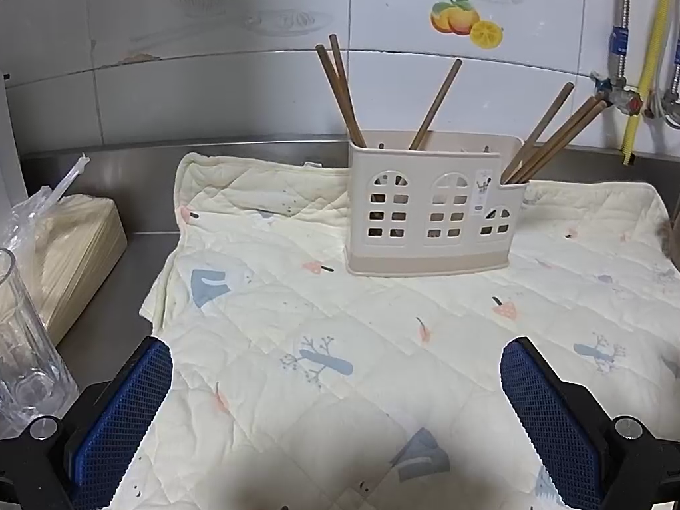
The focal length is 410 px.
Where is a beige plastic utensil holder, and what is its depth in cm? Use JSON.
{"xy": [433, 211], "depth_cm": 40.2}
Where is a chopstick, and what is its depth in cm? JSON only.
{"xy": [418, 138], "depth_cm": 40.4}
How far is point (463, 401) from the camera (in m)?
0.289
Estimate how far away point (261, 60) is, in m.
0.458
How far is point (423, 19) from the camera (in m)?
0.446
